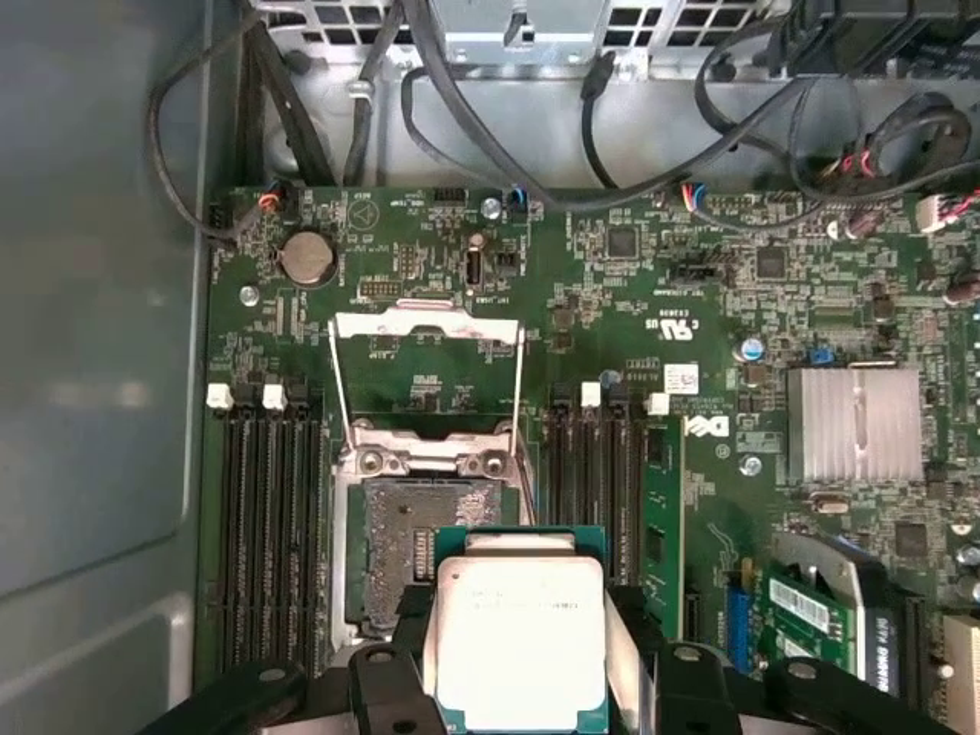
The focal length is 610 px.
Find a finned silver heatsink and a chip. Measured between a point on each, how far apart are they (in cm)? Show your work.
Finned silver heatsink: at (855, 420), depth ≈ 22.0 cm
Chip: at (620, 238), depth ≈ 23.7 cm
Offset across the image ≈ 10.8 cm
Depth offset = 23.7 − 22.0 = 1.7 cm
Straight-line distance = √(offset across the image² + depth offset²) = √(10.8² + 1.7²) = 10.9 cm
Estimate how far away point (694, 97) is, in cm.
25.5
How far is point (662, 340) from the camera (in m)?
0.23
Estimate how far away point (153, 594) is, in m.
0.21
